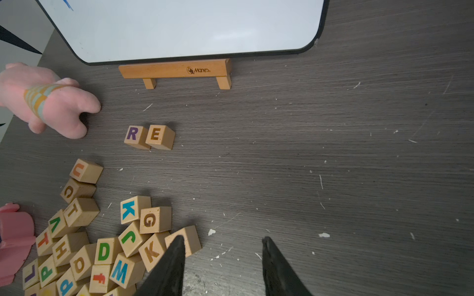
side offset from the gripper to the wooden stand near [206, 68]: Left: 4 cm
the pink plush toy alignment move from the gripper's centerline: Left: 33 cm / up: 3 cm
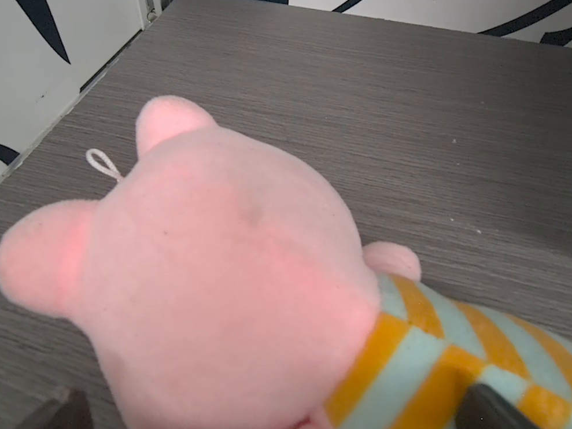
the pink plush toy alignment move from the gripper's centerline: Right: 0 cm / up: 1 cm
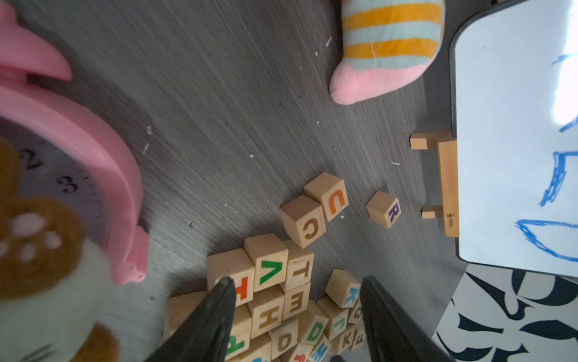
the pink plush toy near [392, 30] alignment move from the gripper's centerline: Right: 7 cm / up: 11 cm
